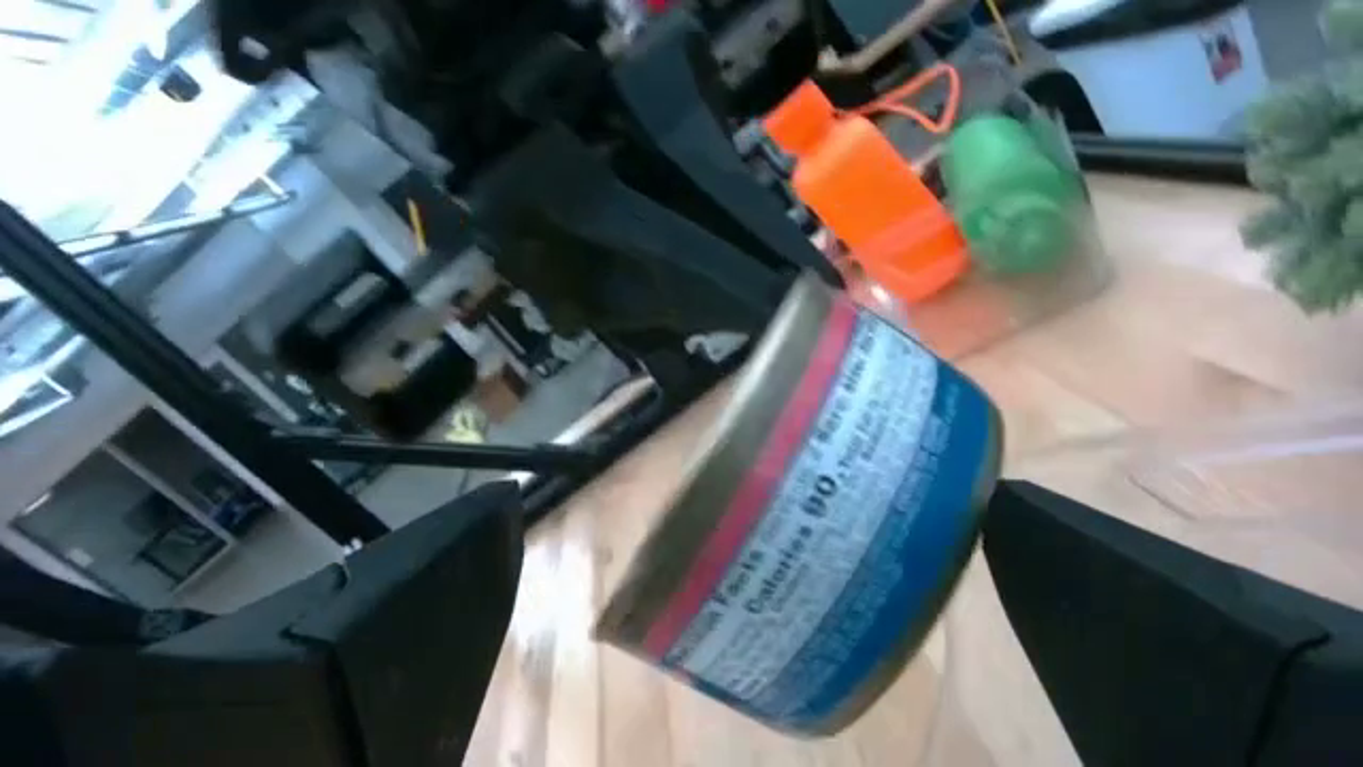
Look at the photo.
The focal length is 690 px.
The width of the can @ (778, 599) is 4 centimeters.
